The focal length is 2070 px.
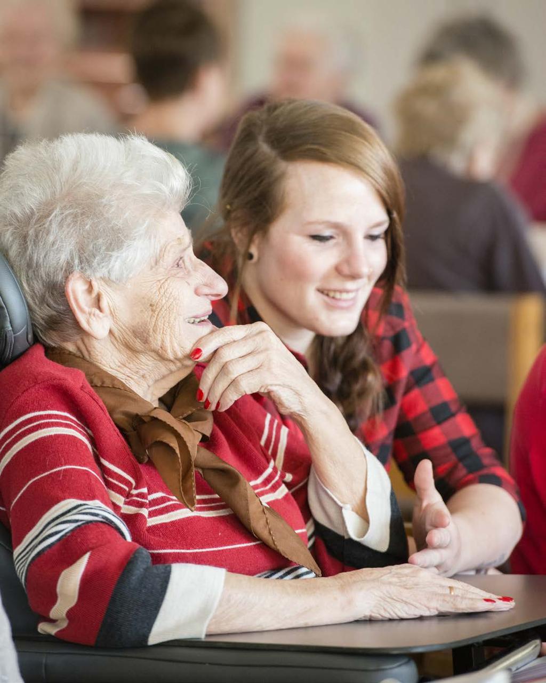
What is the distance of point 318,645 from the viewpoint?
7.48 feet

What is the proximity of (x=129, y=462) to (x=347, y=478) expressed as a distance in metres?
0.49

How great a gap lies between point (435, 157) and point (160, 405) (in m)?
3.66

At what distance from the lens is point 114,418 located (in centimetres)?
266

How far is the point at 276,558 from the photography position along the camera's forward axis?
283 centimetres

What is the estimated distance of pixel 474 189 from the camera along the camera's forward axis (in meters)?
6.40

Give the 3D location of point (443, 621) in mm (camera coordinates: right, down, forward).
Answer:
(209, 344, 2542)

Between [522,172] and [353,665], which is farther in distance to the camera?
[522,172]

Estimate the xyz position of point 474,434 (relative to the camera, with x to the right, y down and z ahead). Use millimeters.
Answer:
(356, 164, 3652)

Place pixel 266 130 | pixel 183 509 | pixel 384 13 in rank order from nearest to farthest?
pixel 183 509 < pixel 266 130 < pixel 384 13

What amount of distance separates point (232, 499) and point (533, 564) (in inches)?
43.3

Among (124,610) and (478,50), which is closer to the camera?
(124,610)

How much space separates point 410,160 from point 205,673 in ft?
14.4

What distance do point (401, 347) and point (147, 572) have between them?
4.50 ft

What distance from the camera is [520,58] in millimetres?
8145

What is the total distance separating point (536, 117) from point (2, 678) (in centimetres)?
700

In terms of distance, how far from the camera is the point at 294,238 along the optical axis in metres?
3.37

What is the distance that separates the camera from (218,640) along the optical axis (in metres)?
2.34

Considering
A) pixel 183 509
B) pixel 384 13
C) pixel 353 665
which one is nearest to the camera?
pixel 353 665

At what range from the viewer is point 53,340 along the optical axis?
2.80m

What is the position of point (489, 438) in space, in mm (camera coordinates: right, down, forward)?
(648, 290, 6194)

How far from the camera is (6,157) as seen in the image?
286 centimetres

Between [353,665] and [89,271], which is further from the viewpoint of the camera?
[89,271]
